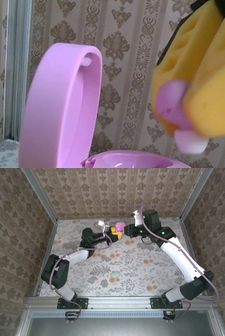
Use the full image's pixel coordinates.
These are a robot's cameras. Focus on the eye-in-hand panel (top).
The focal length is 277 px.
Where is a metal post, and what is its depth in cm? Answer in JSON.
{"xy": [16, 30], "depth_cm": 69.4}
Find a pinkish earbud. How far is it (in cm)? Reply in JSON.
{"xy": [179, 115], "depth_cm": 9.5}
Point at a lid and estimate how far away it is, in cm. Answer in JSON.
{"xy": [59, 122], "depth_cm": 5.2}
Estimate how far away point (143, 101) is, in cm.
70.7
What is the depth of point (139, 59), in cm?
68.1
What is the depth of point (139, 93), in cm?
70.3
